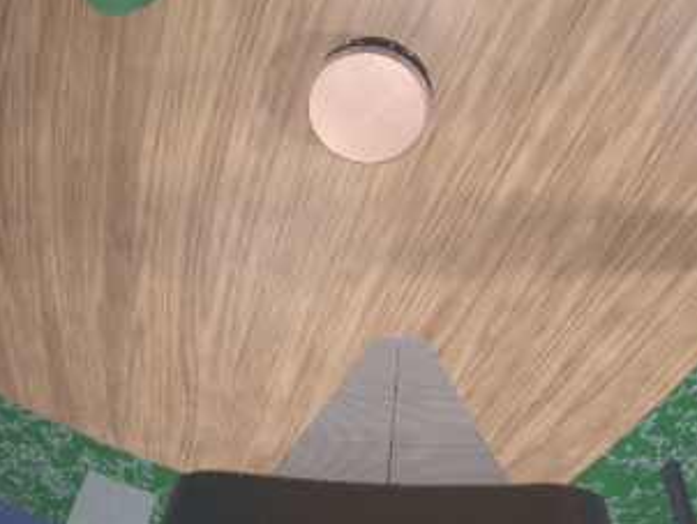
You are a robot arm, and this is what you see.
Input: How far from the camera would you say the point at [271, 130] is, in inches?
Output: 15.5 in.
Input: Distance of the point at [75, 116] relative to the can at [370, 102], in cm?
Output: 26.2 cm.
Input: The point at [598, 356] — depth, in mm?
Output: 485 mm.
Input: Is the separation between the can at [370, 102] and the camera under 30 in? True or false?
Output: True.
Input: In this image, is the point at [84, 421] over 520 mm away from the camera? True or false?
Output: True.
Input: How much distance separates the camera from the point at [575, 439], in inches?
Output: 22.5 in.
